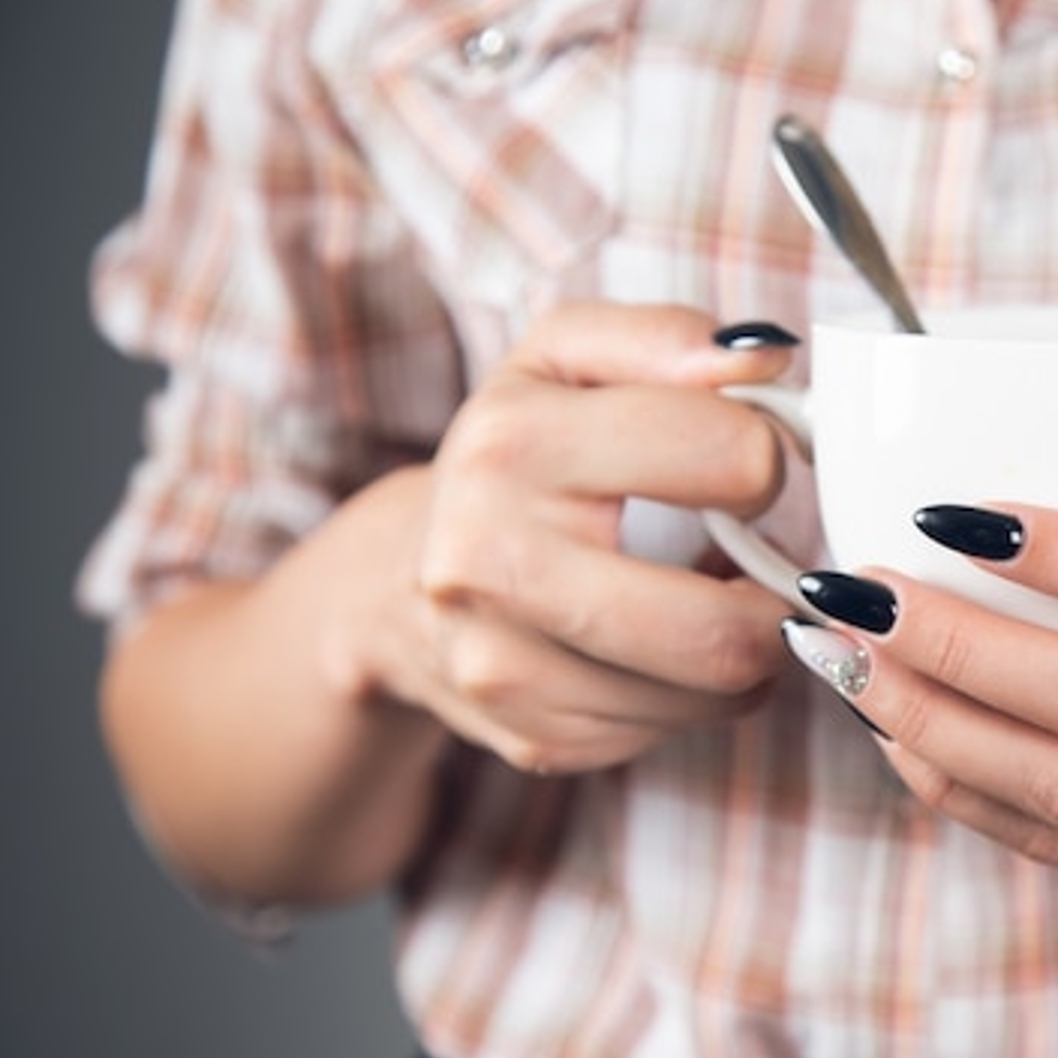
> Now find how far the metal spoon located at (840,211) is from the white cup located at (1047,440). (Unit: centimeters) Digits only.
9.6
